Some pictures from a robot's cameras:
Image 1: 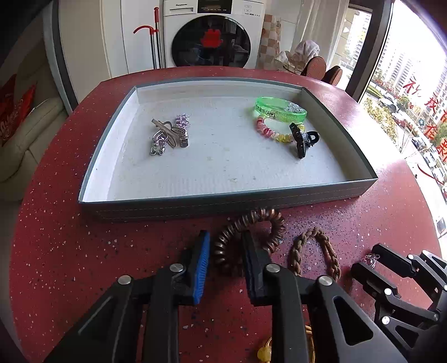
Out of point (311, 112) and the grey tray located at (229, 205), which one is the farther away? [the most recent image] Point (311, 112)
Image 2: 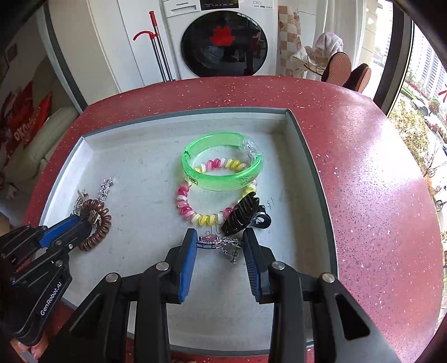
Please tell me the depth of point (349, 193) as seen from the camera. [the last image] Roughly 143 mm
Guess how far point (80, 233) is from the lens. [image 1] Roughly 118 mm
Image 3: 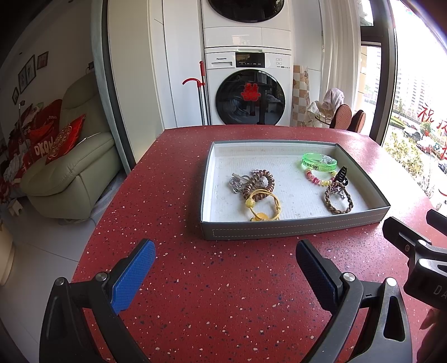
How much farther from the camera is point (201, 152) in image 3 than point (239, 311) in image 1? 288 mm
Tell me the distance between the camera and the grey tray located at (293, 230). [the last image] Roughly 196 mm
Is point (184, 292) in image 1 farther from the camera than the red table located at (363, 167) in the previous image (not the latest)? No
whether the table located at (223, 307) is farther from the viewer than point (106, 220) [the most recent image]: No
